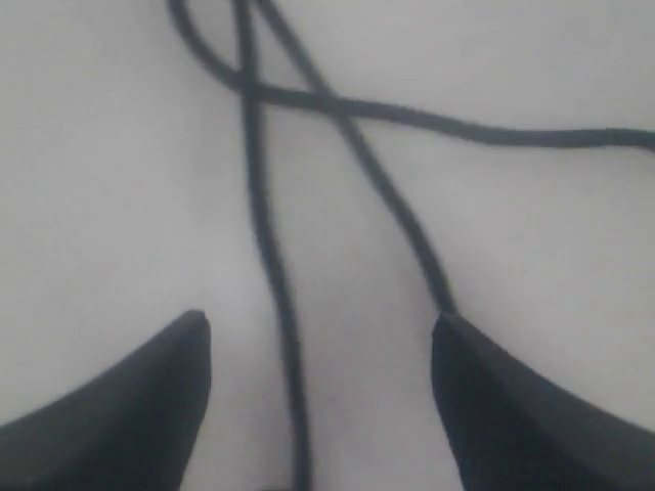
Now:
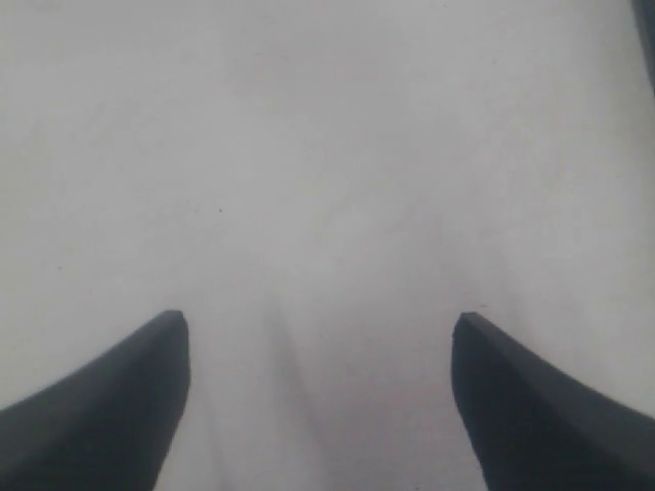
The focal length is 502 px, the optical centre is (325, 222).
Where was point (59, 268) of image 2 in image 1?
out of view
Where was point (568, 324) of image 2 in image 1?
[129, 225]
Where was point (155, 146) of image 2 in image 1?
out of view
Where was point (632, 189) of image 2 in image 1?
[171, 78]
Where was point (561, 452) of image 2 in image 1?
on the gripper
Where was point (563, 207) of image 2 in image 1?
[107, 112]
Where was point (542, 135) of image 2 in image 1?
[77, 47]
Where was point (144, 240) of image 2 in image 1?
out of view
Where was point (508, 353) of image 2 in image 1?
on the gripper
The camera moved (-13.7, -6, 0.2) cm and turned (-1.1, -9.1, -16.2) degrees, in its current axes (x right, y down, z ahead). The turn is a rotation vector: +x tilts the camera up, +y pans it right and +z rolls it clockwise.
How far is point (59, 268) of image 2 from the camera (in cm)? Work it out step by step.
In image 1: out of view, so can't triangulate
Estimated depth ≈ 23.0 cm
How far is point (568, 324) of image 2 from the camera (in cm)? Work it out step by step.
In image 1: (129, 225)
Lens distortion: small
Without the rotation = (129, 225) rotated by (1.1, 9.1, 16.2) degrees = (223, 174)
Disparity in x = 223 − 568 = -345 px
Pixels from centre = 223 − 325 = -102 px
Depth = (focal length × move right − pixels from centre × move ahead) / disparity = (502 × (-13.7) − (-102) × 0.2) / (-345) = (-6877.4 − (-20.4)) / (-345) = -6857 / (-345) = 19.9 cm
